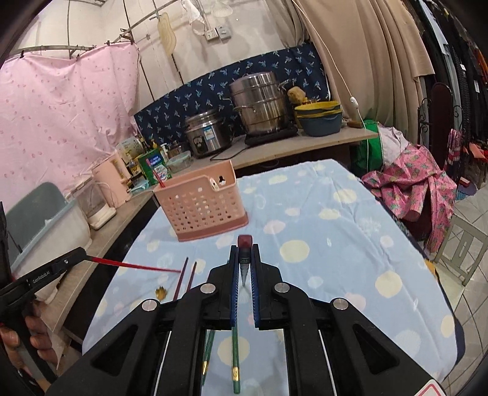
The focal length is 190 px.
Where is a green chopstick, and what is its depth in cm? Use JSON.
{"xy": [234, 334], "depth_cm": 22.0}
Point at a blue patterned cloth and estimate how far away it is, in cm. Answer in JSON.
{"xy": [161, 121], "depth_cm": 124.7}
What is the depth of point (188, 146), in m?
1.23
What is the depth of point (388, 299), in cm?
18.1
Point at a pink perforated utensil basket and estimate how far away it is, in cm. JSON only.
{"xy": [200, 202], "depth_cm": 40.2}
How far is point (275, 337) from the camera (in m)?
0.20
